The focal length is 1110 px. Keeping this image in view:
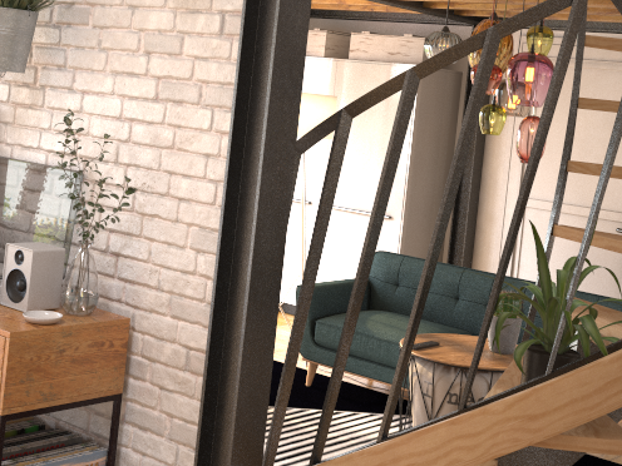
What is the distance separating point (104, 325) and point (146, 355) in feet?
0.55

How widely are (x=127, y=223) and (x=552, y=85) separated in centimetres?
142

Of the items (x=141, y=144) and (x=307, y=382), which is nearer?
(x=141, y=144)

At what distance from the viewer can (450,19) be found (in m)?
7.74

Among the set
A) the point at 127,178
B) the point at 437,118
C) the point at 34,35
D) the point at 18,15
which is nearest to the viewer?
the point at 127,178

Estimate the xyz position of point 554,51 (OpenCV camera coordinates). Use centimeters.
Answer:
(173, -128, 771)

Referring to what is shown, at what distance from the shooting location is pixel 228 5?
10.6 feet

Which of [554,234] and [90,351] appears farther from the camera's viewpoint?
[554,234]

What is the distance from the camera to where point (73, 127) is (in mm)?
3699

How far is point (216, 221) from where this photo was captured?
10.8 feet

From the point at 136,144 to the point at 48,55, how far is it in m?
0.55

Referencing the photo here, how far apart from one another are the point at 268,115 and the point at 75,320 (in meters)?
0.89

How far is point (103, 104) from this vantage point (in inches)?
142

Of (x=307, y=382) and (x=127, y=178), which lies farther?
(x=307, y=382)

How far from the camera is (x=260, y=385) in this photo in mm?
3176

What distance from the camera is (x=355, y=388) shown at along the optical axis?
6718mm

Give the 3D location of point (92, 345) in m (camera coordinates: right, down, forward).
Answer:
(-0.64, 0.33, 3.39)

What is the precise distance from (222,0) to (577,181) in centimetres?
490

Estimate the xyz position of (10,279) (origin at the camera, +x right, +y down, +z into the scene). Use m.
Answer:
(-0.91, 0.14, 3.48)

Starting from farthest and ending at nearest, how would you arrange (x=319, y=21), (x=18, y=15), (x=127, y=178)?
(x=319, y=21), (x=18, y=15), (x=127, y=178)

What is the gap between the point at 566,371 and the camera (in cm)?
297

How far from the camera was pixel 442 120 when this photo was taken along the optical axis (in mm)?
8120

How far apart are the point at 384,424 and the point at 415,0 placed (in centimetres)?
434
